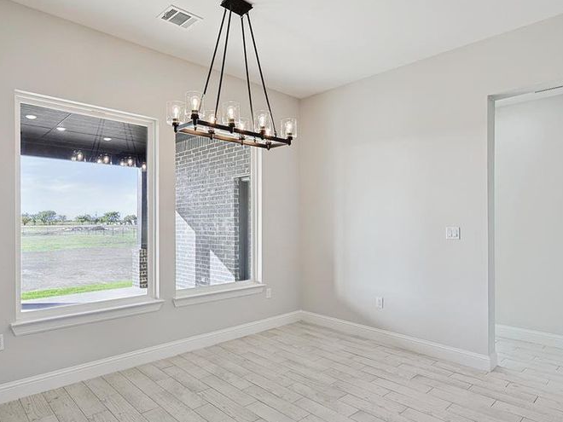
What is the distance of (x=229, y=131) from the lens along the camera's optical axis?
2.60 m

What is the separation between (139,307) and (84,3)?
2512mm

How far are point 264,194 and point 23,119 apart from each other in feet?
8.53

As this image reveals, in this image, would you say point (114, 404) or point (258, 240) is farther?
point (258, 240)

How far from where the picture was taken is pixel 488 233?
3.54 meters

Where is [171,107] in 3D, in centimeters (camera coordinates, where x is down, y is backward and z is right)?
(-69, -254, -75)

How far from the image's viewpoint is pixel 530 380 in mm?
3249

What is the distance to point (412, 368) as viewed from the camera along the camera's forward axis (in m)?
3.45

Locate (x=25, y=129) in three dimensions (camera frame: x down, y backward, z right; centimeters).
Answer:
(-64, -290, -202)

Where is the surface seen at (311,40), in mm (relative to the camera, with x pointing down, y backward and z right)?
(-1537, -3535, 261)

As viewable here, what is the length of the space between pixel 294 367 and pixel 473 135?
105 inches

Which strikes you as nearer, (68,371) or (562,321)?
(68,371)

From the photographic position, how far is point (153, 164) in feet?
11.9

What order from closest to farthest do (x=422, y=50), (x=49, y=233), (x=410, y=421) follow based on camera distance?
(x=410, y=421) < (x=49, y=233) < (x=422, y=50)

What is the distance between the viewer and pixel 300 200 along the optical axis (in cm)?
514

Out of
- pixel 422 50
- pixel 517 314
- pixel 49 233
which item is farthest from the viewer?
pixel 517 314

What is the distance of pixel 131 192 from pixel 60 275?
98cm

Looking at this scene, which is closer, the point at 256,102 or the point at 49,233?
the point at 49,233

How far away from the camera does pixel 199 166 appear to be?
4.12m

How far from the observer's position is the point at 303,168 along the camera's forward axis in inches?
202

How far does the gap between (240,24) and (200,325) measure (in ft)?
9.44

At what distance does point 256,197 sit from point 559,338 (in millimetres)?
3614

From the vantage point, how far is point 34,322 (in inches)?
108
